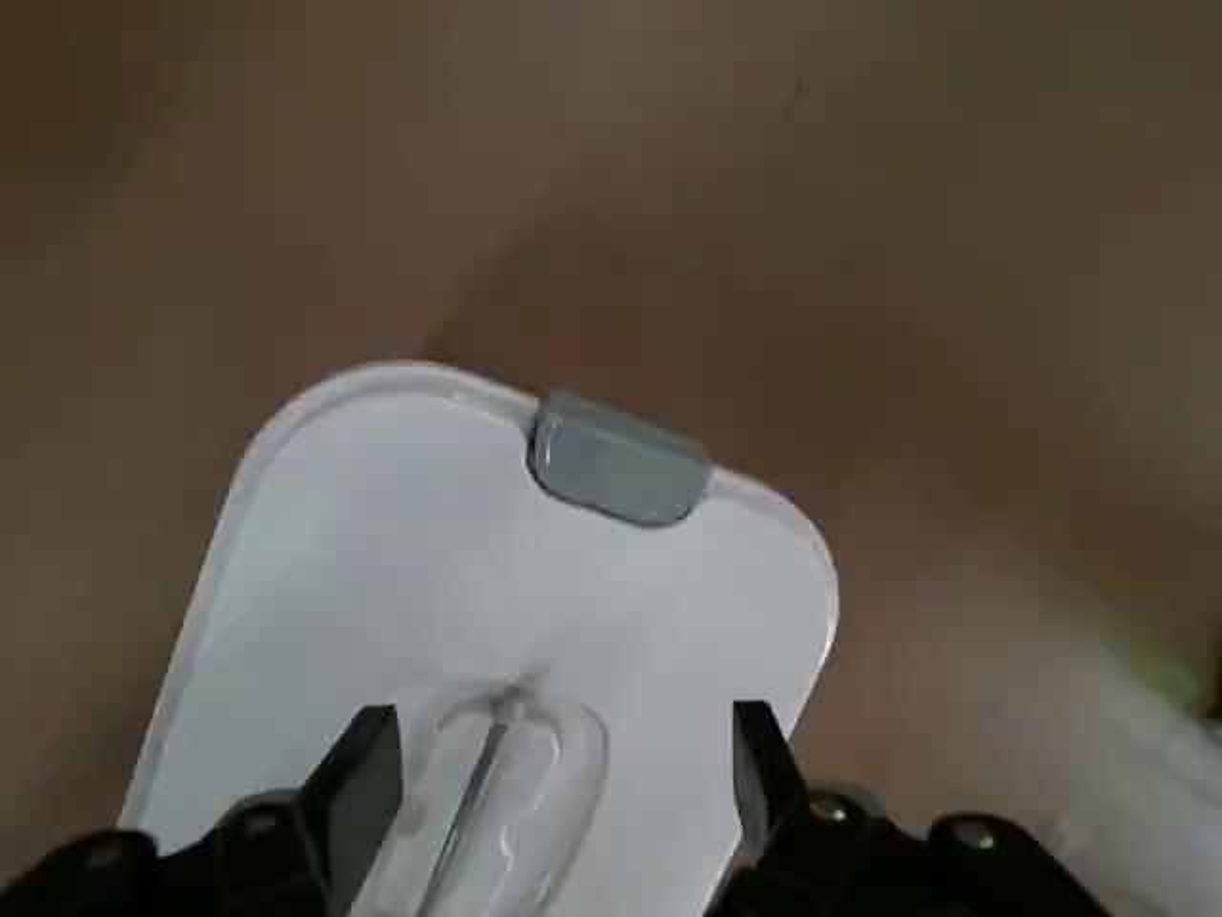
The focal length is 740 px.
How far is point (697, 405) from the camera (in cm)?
41.5
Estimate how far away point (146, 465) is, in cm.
35.5
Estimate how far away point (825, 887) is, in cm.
8.2
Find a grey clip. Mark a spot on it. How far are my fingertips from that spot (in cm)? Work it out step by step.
Where the fingertips would meet: pixel (573, 721), depth ~ 15.6 cm
Grey clip: pixel (621, 461), depth ~ 25.9 cm
Forward = object depth - fingertip depth = 25.9 - 15.6 = 10.3 cm
Right of the fingertips ~ 1.1 cm
Down from the fingertips ~ -5.5 cm
Total distance = sqrt(forward**2 + right**2 + down**2) = sqrt(10.3**2 + 1.1**2 + (-5.5)**2) = 11.7 cm
